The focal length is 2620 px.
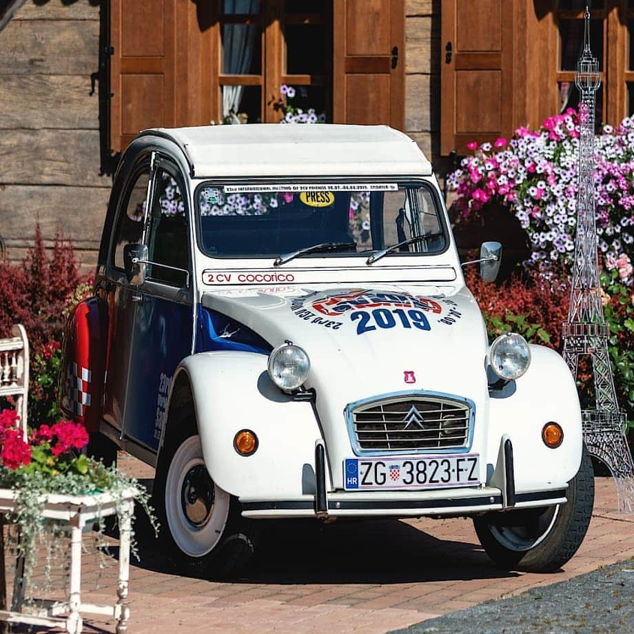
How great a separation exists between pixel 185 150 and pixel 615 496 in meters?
3.31

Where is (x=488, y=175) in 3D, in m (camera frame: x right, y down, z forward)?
(1.30, -1.07, 19.78)

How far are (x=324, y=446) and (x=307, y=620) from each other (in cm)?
94

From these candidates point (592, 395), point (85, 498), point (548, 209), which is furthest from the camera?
point (548, 209)

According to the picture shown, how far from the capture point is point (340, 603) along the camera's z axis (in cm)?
1044

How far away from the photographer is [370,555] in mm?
12319

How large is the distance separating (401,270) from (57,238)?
7.64m

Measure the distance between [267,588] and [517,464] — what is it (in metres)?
1.17

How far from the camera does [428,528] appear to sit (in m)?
13.4

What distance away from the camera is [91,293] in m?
15.8

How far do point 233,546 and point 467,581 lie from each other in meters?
1.06

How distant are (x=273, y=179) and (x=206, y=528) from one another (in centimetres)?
225

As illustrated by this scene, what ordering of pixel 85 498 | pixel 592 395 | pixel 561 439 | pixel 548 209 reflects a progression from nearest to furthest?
pixel 85 498 < pixel 561 439 < pixel 592 395 < pixel 548 209

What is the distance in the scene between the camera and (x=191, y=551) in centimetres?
1121

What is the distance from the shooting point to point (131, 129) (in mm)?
21322

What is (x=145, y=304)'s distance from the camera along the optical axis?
509 inches

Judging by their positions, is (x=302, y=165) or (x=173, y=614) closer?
(x=173, y=614)

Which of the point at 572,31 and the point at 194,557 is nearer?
the point at 194,557

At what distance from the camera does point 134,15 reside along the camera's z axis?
69.6ft

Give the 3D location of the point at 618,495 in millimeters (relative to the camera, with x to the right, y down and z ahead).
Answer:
(1616, 955, 14031)

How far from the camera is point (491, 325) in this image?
1607cm

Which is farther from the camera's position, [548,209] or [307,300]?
[548,209]

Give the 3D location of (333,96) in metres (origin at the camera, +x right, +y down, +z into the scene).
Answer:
(0.13, -1.75, 20.86)
